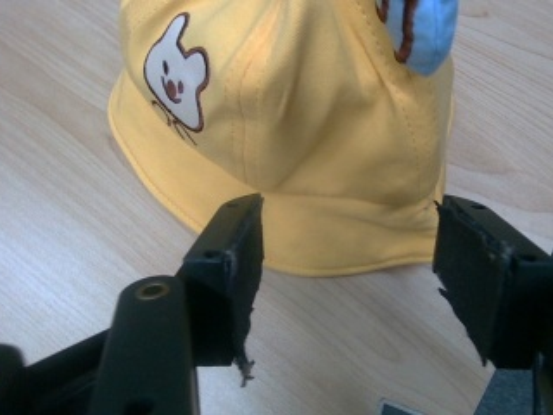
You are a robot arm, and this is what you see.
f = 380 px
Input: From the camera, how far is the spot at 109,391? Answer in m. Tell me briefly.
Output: In camera coordinates, the spot at 109,391 has a depth of 0.050 m.
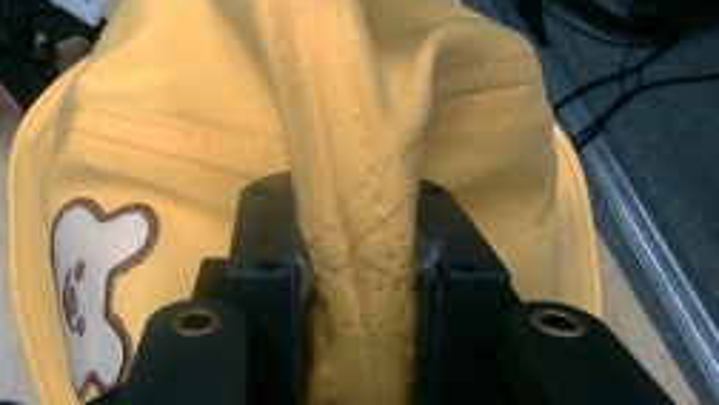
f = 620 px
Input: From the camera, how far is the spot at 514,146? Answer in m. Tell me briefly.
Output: In camera coordinates, the spot at 514,146 has a depth of 0.129 m.
